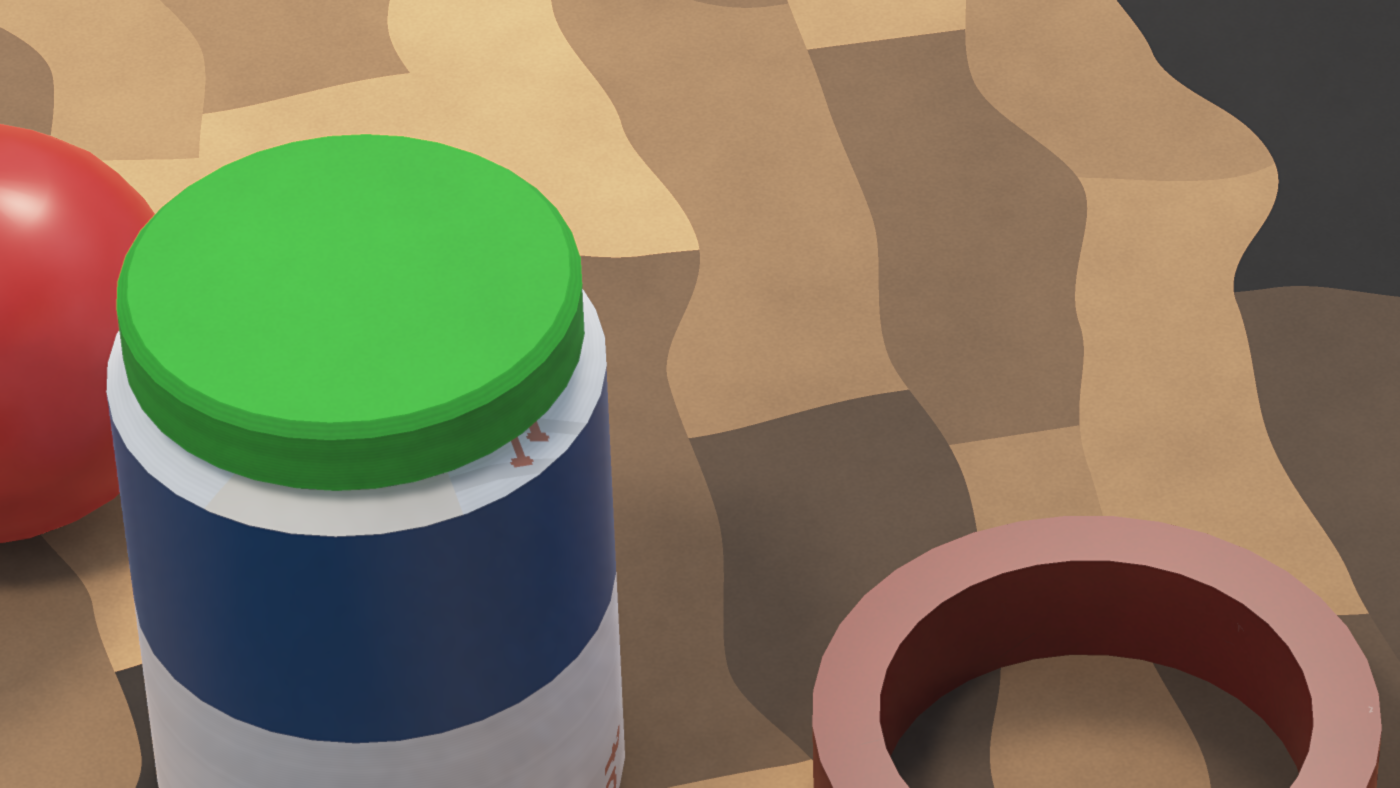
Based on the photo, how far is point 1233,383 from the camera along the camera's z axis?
3.412ft

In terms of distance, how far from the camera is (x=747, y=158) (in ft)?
3.592

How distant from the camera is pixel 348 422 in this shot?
0.859 metres

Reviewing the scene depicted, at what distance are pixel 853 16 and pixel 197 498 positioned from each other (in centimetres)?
29.5

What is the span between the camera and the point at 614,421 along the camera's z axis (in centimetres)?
103.6

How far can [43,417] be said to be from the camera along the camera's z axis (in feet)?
3.185

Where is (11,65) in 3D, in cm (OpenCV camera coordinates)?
(-14.4, -6.9, 112.3)

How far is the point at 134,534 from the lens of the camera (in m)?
0.902

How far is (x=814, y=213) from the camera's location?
3.547 ft

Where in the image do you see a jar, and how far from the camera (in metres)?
[368,477], 0.865 metres

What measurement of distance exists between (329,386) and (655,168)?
0.778 ft

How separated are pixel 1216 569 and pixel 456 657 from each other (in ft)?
0.504

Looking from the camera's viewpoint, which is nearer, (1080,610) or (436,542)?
(436,542)

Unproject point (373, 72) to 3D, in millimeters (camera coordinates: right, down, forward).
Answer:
(-68, -67, 1119)

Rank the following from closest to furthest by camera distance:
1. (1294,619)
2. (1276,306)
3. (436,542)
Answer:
(436,542)
(1294,619)
(1276,306)

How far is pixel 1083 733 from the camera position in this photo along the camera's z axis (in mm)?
971

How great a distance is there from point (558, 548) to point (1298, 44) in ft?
0.940
